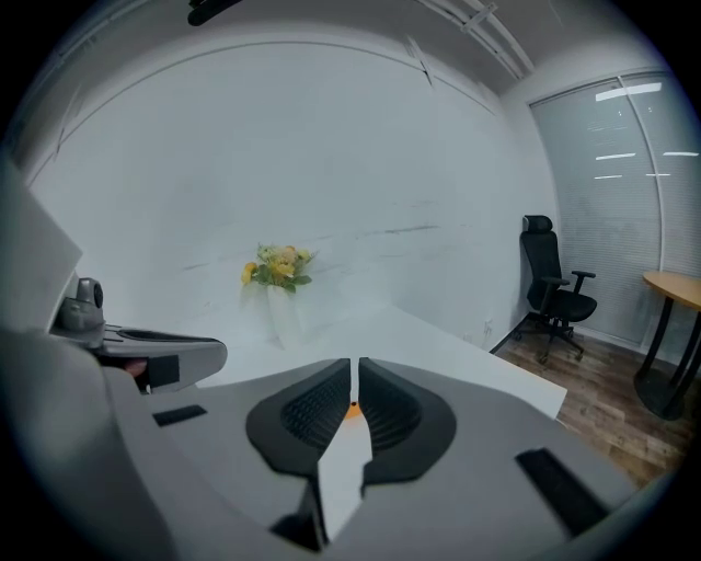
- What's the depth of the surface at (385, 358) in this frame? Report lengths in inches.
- 14.7 inches, roughly.
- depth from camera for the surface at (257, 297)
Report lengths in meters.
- Roughly 0.501 meters from the viewpoint.
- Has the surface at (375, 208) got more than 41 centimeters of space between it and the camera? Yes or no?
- yes
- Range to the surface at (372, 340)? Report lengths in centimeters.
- Roughly 46.1 centimeters from the viewpoint.
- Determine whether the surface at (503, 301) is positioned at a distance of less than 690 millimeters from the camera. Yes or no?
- no
